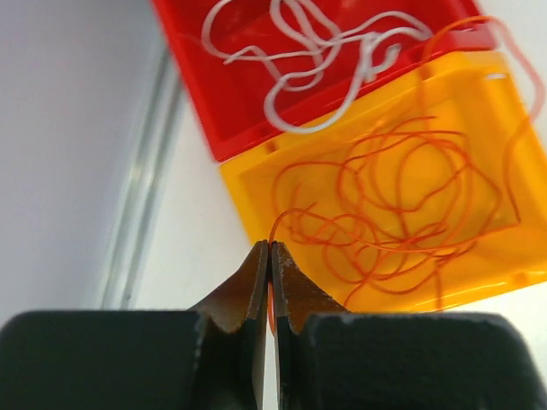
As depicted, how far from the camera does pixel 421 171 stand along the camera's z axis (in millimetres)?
247

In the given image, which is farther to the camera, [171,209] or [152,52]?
[152,52]

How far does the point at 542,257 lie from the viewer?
176mm

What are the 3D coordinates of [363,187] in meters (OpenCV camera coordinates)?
(0.066, -0.013, 0.256)

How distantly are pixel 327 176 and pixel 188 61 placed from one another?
0.400 feet

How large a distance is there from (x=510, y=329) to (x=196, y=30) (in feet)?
0.83

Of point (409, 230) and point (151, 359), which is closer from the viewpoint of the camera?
point (151, 359)

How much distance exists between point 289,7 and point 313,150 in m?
0.11

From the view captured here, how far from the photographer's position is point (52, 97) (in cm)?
26.5

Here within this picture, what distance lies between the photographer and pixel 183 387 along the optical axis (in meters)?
0.03

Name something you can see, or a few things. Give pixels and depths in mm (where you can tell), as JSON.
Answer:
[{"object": "thin orange cable strand", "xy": [280, 218]}, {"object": "white cable", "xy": [299, 50]}, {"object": "yellow bin", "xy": [246, 180], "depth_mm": 209}, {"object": "red bin", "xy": [192, 68], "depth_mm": 207}, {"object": "metal frame post", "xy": [141, 167], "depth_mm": 336}]

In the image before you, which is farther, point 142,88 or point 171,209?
point 142,88

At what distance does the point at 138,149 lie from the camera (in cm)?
34.1

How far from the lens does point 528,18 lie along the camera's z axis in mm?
234

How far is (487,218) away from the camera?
23.5 centimetres

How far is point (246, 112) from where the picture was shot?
0.27 meters

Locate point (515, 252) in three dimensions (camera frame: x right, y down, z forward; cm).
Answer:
(13.5, 2.6, 19.4)

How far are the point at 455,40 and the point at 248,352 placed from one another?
19.1 centimetres
